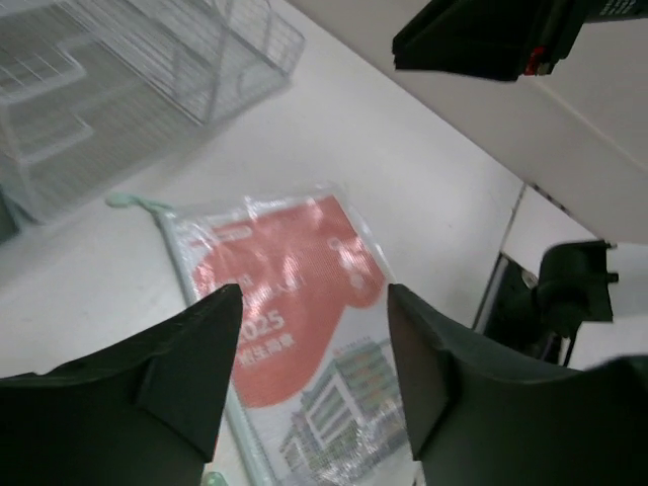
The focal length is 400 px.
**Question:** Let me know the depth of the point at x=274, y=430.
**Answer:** around 0.349 metres

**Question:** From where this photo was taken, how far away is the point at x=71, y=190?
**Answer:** around 0.390 metres

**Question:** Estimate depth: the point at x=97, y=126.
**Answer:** around 0.437 metres

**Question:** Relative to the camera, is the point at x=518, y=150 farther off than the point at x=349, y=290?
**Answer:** yes

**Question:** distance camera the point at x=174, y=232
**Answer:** around 0.406 metres

